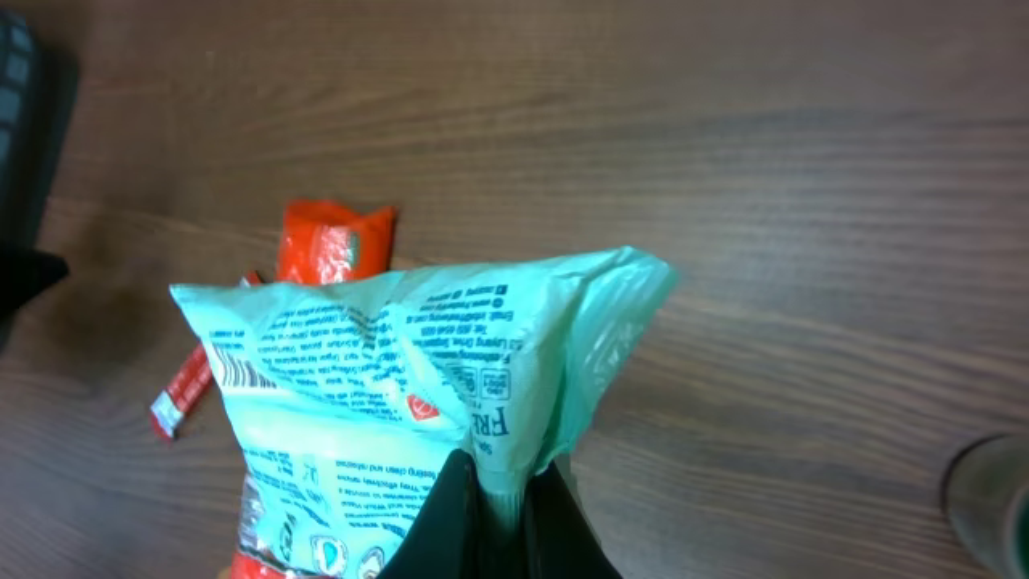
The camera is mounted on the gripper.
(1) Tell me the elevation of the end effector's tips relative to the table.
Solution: 22.2 cm.
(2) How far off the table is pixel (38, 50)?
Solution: 3.8 cm.
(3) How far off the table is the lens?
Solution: 31.5 cm.
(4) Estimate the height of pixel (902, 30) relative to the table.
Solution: 0.0 cm.
